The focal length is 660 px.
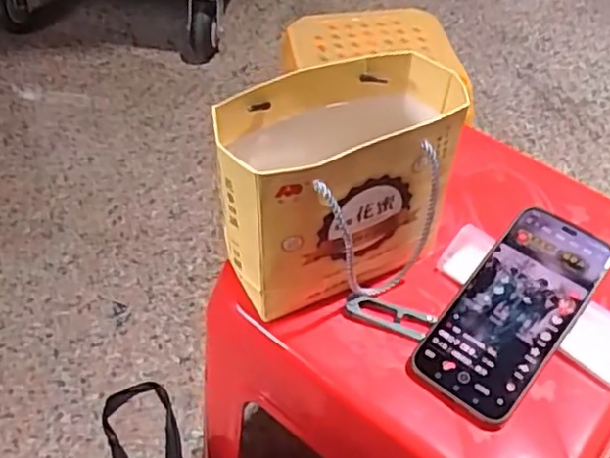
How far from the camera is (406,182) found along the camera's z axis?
439mm

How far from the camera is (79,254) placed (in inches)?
44.25

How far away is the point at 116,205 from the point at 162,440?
1.496 feet

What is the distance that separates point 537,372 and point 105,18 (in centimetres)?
137.7

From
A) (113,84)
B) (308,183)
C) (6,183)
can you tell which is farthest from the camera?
(113,84)

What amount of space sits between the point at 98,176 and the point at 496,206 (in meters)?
0.859

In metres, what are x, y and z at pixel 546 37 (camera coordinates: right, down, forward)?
(0.556, -0.440, 1.509)

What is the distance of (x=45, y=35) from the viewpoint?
1.475 meters

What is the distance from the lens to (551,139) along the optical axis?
131.0cm

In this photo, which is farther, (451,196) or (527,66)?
(527,66)

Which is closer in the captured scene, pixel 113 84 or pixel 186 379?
pixel 186 379

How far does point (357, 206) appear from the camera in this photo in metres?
0.430

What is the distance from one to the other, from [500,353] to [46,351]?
76.9cm

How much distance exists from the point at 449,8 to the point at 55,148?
95.4 centimetres

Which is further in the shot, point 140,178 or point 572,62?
point 572,62

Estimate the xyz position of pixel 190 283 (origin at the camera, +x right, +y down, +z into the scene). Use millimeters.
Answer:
(-187, 89, 1097)

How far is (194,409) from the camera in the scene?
953mm

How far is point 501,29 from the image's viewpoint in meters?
1.532

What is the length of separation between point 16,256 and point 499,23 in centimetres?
116.1

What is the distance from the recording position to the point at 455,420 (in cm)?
43.6

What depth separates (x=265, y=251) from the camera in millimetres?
425

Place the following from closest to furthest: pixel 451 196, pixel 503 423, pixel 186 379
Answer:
pixel 503 423 < pixel 451 196 < pixel 186 379

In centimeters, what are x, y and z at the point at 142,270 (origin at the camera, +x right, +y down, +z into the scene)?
(-26.8, 6.9, 110.8)
